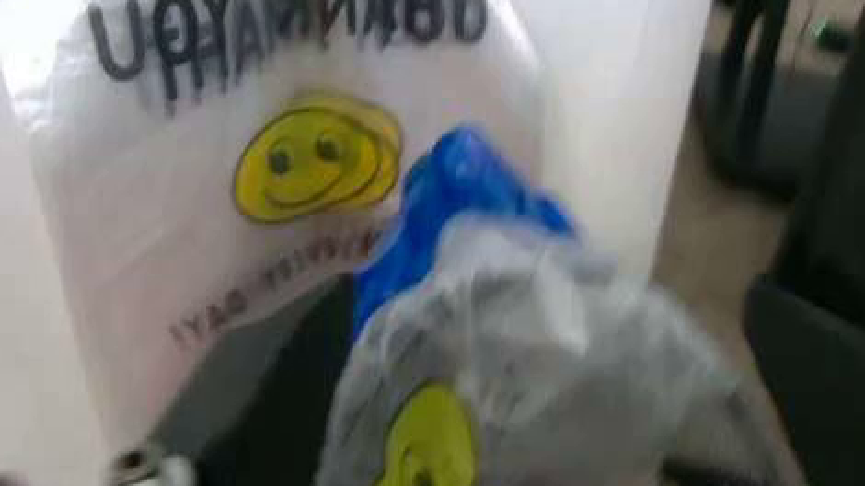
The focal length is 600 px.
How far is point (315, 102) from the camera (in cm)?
40.4
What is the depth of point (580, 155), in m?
0.662
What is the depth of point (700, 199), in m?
1.183
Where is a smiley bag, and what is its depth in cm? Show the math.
Position in the image: (236, 41)
Edges: (34, 164), (520, 27)
Apparent size = sqrt((520 - 34)^2 + (164 - 27)^2) = 505 px
True size: about 29.2 cm
Depth = focal length * true size / apparent size = 600 * 29.2 / 505 = 34.7 cm
